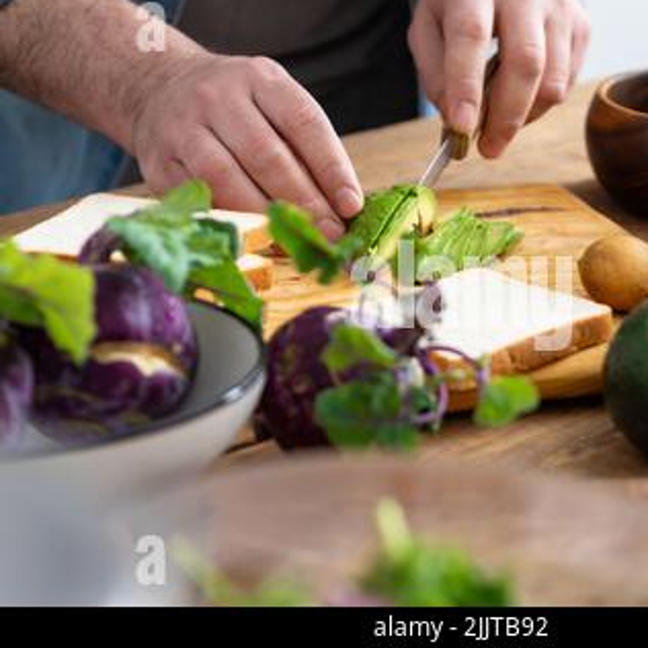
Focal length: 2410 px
the slice of bread at 113,206 z-depth:
1.39 m
the purple vegetable at 117,361 grip opening:
0.07 m
the purple vegetable at 117,361 distance to camera:
0.96 m
gripper opening for the knife:
0.02 m
farther of the knife and the toasted bread slice at 509,325:
the knife
